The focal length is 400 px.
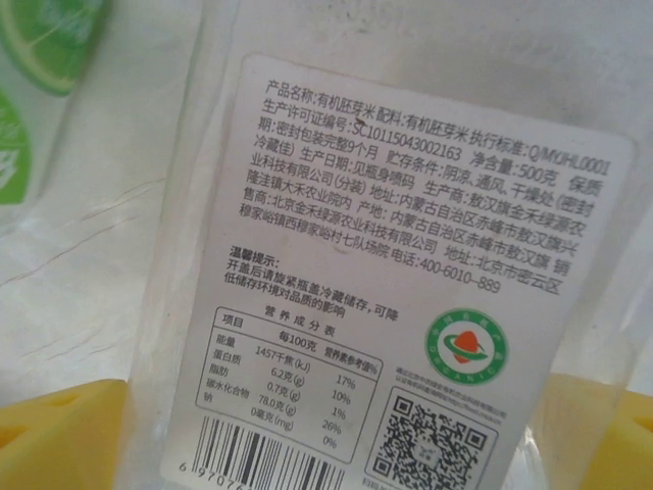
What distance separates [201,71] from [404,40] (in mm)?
60

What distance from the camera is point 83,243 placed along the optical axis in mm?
136

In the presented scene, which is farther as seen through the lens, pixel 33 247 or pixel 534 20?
pixel 33 247

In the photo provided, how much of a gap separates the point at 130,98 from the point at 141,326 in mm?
75

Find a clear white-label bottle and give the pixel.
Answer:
(408, 255)

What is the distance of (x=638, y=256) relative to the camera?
10.6 cm

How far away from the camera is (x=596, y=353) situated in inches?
4.51

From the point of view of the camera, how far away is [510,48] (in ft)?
0.341

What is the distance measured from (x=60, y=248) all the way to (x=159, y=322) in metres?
0.044

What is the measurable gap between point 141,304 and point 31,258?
0.148 feet

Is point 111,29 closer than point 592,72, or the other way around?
point 592,72

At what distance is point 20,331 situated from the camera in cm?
14.7

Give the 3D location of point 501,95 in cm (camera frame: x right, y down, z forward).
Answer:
(4.8, -4.0, 10.6)

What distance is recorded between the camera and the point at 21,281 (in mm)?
144

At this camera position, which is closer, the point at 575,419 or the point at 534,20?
the point at 575,419

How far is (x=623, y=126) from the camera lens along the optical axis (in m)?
0.102

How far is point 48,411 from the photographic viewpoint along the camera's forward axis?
73 mm

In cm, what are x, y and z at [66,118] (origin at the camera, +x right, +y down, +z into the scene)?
(-8.4, -4.2, 13.0)
